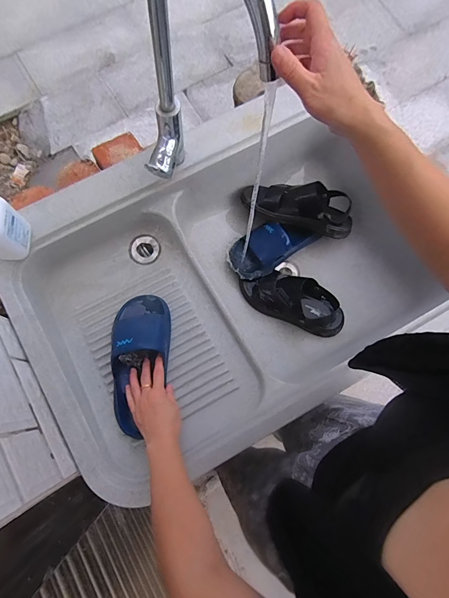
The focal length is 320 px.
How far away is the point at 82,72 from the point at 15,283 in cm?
136.9

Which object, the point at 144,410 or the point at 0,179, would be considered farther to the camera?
the point at 0,179

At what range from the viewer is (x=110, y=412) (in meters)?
0.533

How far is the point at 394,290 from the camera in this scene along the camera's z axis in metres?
0.751

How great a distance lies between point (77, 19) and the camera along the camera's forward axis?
5.114 ft

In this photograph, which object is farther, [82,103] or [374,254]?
[82,103]

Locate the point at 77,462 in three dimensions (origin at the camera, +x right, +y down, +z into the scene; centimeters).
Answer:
(-22.7, 25.3, 46.1)

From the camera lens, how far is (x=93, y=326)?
1.962 ft

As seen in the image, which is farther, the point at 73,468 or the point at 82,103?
the point at 82,103

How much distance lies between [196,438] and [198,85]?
62.79 inches

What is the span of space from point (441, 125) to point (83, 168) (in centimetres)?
164.8

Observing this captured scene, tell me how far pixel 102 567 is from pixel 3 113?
1727 mm

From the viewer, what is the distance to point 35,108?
4.740 ft

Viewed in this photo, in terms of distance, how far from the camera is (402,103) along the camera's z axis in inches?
64.03

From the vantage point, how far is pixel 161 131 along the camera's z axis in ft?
1.809

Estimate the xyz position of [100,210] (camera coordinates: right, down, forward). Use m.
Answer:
(-0.225, -0.156, 0.587)

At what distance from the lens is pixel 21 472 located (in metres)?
0.347

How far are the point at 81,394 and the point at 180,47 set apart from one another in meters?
1.655

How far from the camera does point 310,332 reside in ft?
2.419

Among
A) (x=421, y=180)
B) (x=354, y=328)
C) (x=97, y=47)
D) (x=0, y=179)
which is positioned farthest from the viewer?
(x=97, y=47)

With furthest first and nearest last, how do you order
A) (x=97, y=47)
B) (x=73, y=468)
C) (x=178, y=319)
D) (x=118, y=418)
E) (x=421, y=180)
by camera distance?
(x=97, y=47) > (x=178, y=319) > (x=118, y=418) > (x=73, y=468) > (x=421, y=180)

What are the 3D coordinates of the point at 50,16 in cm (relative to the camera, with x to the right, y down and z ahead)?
(-80.3, -128.2, 156.1)

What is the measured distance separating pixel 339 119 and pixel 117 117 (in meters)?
1.403
